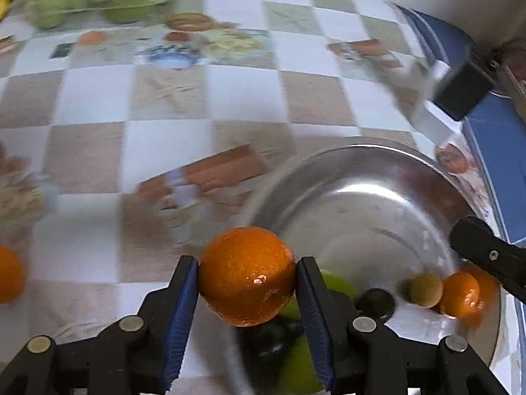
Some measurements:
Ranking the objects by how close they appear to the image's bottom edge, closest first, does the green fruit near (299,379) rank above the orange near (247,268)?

Yes.

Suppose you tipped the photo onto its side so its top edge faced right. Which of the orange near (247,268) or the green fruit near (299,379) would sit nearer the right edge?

The orange.

